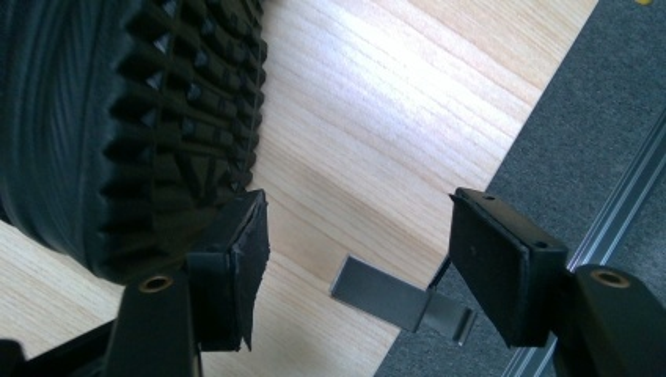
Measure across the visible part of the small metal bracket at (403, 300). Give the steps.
Real size ≈ 1.9 cm
Opposite edges: (395, 323), (410, 285)
Size in the image = √((410 - 395)² + (323 - 285)²) = 41 px
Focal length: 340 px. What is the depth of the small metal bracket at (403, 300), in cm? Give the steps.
Distance = focal length × real size / size in the image = 340 × 1.9 / 41 = 15.8 cm
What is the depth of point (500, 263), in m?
0.076
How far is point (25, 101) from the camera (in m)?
0.079
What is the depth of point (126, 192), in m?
0.082
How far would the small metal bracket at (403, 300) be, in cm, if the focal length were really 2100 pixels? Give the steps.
Distance = focal length × real size / size in the image = 2100 × 1.9 / 41 = 97.3 cm
